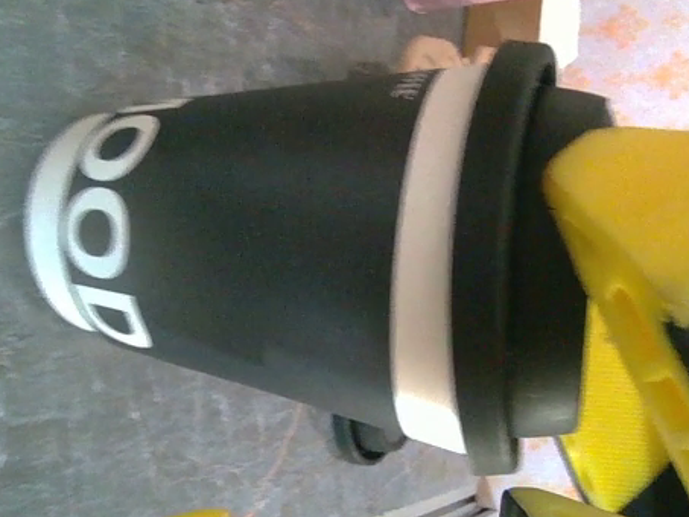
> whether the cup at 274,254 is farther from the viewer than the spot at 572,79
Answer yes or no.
No
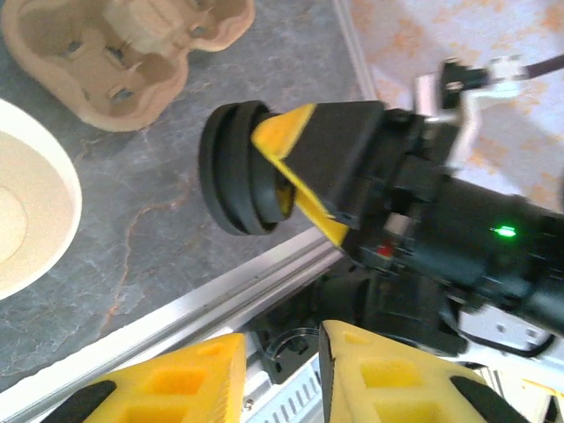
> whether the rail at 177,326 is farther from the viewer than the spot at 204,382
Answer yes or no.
Yes
